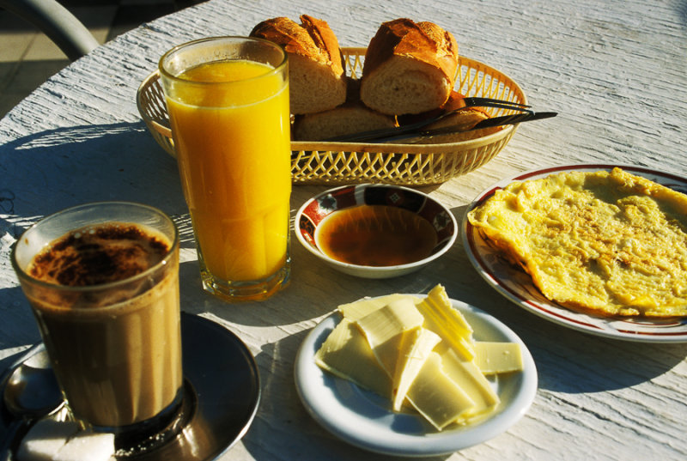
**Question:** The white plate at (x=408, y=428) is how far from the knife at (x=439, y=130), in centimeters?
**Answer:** 24.7

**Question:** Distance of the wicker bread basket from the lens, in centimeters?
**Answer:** 66.3

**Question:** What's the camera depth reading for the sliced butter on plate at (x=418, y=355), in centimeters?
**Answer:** 45.0

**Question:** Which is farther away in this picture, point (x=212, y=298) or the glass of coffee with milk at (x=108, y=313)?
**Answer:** point (x=212, y=298)

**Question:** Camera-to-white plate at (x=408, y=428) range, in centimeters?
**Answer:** 43.7

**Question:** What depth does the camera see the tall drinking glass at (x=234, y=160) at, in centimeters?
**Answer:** 49.4

